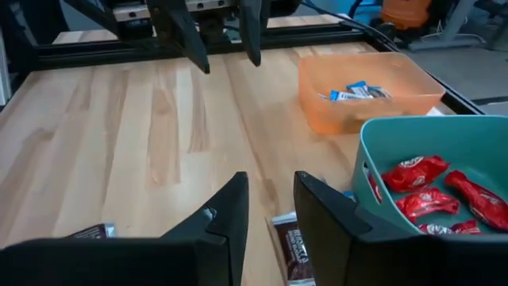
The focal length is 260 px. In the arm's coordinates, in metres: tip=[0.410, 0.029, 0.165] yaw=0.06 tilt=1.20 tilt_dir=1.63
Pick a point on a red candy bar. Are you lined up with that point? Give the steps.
Red candy bar: at (415, 173)
Going straight down, the gripper lands: below the image
Gap right in the image ≈ 0.181 m
Gap up in the image ≈ 0.134 m
Image right, in the arm's axes = (cos(yaw), sin(yaw)) = (cos(0.06), sin(0.06)) = (0.998, 0.060)
Image up, in the arm's axes = (-sin(yaw), cos(yaw)) = (-0.060, 0.998)
Move = gap right · image right + gap up · image up = 0.181 · (0.998, 0.060) + 0.134 · (-0.060, 0.998) = (0.173, 0.145) m
Goal = tip + move = (0.410, 0.029) + (0.173, 0.145) = (0.583, 0.174) m
Length of the move = √(0.173² + 0.145²) = 0.226 m
Lined up (within 0.02 m)? 0.226 ≥ 0.02, so no
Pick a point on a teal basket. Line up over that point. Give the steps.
Teal basket: at (464, 138)
Going straight down, the gripper lands: below the image
Gap right in the image ≈ 0.242 m
Gap up in the image ≈ 0.164 m
Image right, in the arm's axes = (cos(yaw), sin(yaw)) = (cos(0.06), sin(0.06)) = (0.998, 0.060)
Image up, in the arm's axes = (-sin(yaw), cos(yaw)) = (-0.060, 0.998)
Move = gap right · image right + gap up · image up = 0.242 · (0.998, 0.060) + 0.164 · (-0.060, 0.998) = (0.232, 0.178) m
Goal = tip + move = (0.410, 0.029) + (0.232, 0.178) = (0.642, 0.207) m
Length of the move = √(0.232² + 0.178²) = 0.292 m
Already lined up (within 0.02 m)? 0.292 ≥ 0.02, so no
